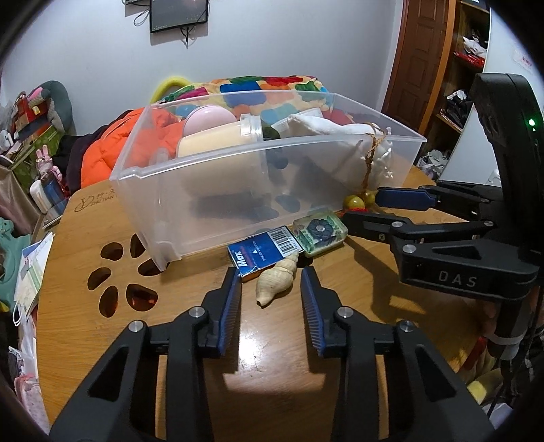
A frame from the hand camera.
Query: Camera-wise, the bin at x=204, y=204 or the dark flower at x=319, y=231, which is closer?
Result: bin
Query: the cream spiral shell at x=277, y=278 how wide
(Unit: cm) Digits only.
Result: 1.6
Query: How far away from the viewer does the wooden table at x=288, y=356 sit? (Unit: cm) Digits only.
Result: 9.6
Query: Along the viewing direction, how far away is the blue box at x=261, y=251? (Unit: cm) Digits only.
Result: 13.7
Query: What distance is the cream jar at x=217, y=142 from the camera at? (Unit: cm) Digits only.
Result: 13.8
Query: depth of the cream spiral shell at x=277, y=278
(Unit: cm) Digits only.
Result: 11.8
